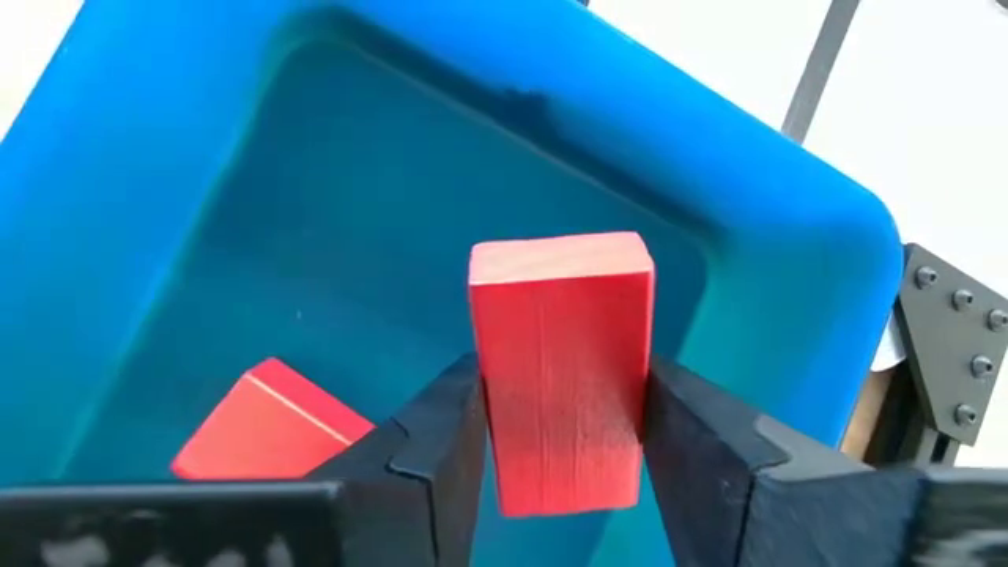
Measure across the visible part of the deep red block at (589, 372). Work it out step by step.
Real span ≈ 3.0 cm
Edge pixels: (481, 382), (649, 368)
Apparent span = √((649 − 481)² + (382 − 368)²) = 169 px
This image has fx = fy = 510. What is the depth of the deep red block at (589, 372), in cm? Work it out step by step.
Depth = focal length × real span ÷ apparent span = 510 × 3.0 ÷ 169 = 9.1 cm
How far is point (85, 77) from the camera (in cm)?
9.4
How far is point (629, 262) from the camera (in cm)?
8.4
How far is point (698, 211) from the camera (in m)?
0.185
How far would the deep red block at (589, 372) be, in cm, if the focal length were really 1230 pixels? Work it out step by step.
Depth = focal length × real span ÷ apparent span = 1230 × 3.0 ÷ 169 = 21.8 cm
